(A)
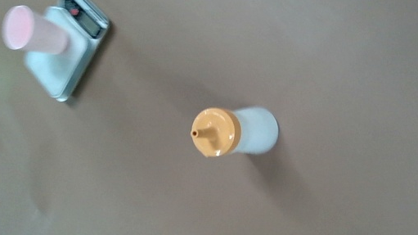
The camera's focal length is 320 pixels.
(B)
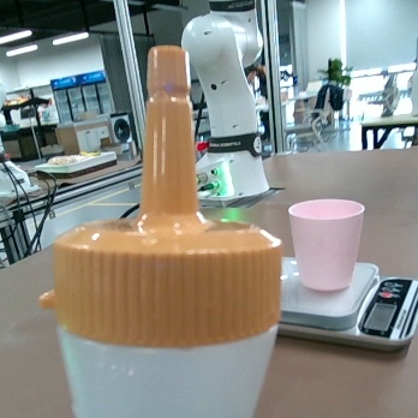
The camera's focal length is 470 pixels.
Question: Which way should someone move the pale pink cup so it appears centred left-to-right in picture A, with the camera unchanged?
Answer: Right

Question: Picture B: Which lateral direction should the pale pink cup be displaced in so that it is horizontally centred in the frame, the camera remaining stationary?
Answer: Left

